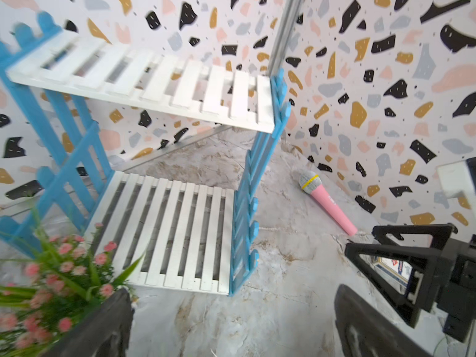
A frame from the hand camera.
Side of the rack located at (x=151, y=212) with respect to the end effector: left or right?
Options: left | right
left
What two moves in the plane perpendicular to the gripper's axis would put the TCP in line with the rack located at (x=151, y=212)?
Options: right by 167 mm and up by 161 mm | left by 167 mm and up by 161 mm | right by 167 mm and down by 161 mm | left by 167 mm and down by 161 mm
left by 167 mm and down by 161 mm
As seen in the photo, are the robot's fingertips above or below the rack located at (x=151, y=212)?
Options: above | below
below
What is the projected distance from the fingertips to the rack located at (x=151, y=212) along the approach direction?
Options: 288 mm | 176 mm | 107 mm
288 mm
